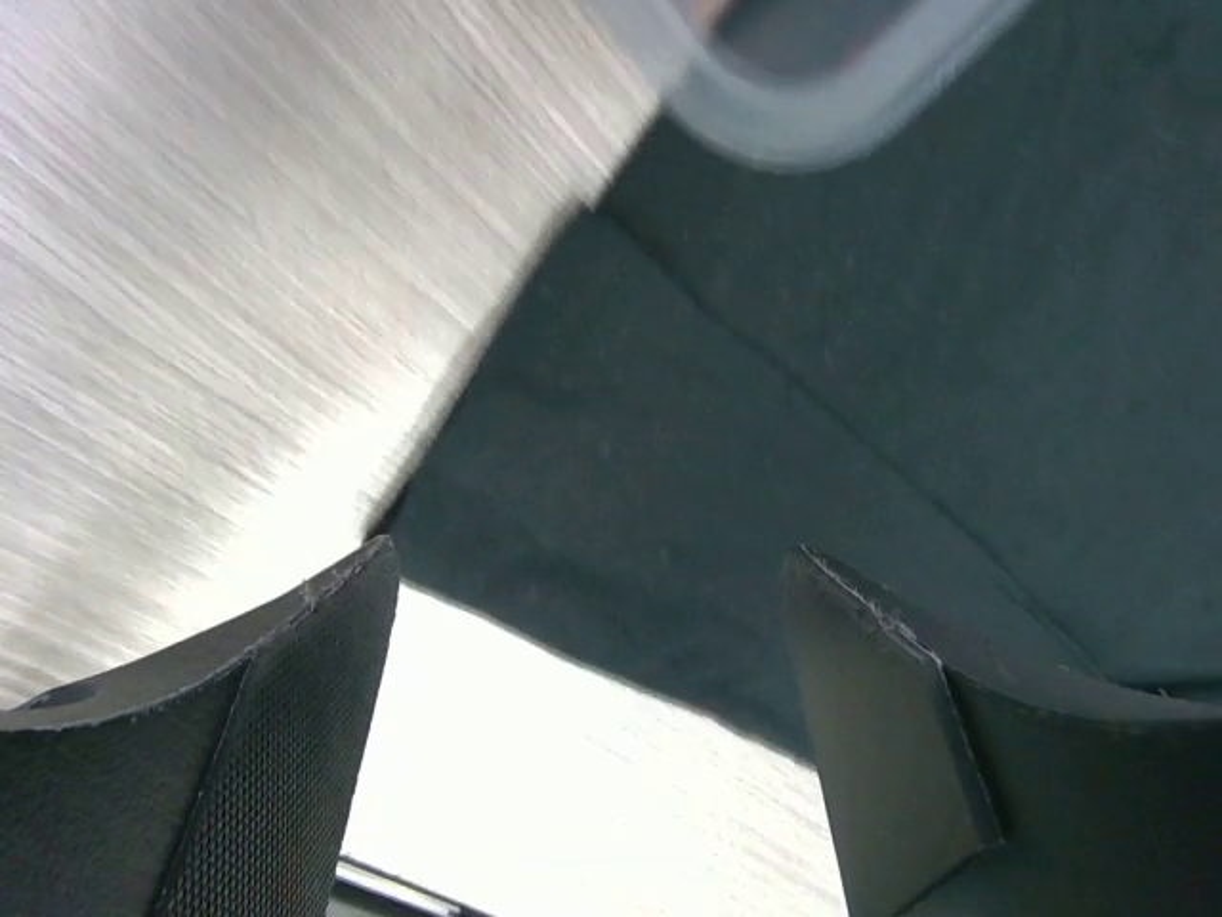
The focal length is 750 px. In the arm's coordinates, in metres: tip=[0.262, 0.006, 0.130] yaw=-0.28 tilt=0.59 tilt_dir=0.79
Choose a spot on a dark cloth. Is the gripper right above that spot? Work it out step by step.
Dark cloth: at (927, 362)
Spot straight below the gripper: (492, 394)
Offset right in the image ≈ 0.176 m
Offset up in the image ≈ 0.001 m
Image right, in the arm's axes = (cos(yaw), sin(yaw)) = (cos(-0.28), sin(-0.28)) = (0.961, -0.276)
Image up, in the arm's axes = (-sin(yaw), cos(yaw)) = (0.276, 0.961)
Move = offset right · image right + offset up · image up = 0.176 · (0.961, -0.276) + 0.001 · (0.276, 0.961) = (0.169, -0.048) m
Target = tip + move = (0.262, 0.006) + (0.169, -0.048) = (0.431, -0.042) m
Distance to move = √(0.169² + (-0.048)²) = 0.176 m
Lined up (within 0.02 m)? 0.176 ≥ 0.02, so no
